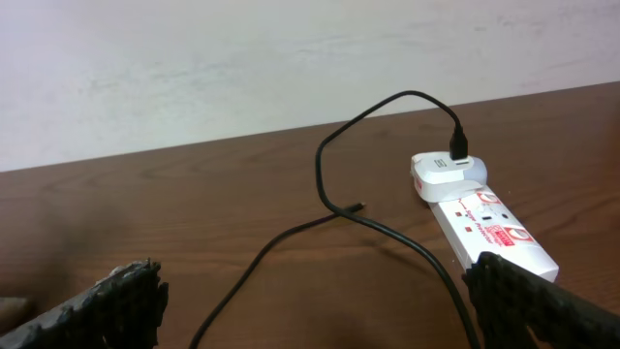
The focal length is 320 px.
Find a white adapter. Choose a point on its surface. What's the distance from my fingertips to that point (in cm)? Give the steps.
Where the fingertips would meet: at (306, 288), depth ≈ 9.5 cm
White adapter: at (480, 227), depth ≈ 28.7 cm
Forward = object depth − fingertip depth = 28.7 − 9.5 = 19.2 cm
Right of the fingertips ≈ 16.0 cm
Down from the fingertips ≈ 1.5 cm
Distance = √(forward² + right² + down²) = √(19.2² + 16.0² + 1.5²) = 25.0 cm
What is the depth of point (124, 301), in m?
0.08
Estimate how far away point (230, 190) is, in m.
0.47
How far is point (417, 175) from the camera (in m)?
0.34
